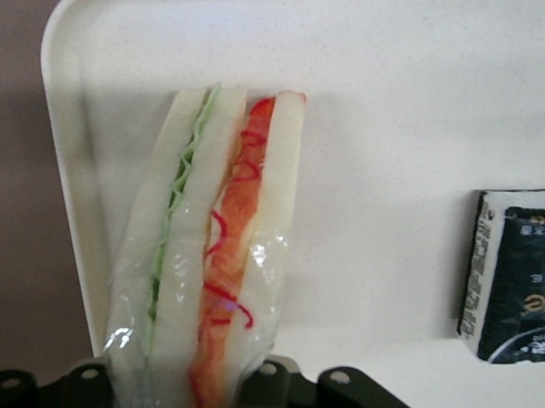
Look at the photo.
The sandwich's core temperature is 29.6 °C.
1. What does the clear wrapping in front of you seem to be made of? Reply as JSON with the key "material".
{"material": "plastic"}
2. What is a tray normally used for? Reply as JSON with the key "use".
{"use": "holding and carrying items"}
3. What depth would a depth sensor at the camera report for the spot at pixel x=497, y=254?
I'd estimate 18.6cm.
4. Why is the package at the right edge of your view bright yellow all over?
It isn't yellow; the package at the right edge is mostly black and white.
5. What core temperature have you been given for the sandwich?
The sandwich's core temperature is 29.6 °C.
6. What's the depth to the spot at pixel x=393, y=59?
Its depth is about 17.7cm.
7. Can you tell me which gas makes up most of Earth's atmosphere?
Nitrogen makes up most of Earth's atmosphere, at about 78 percent.
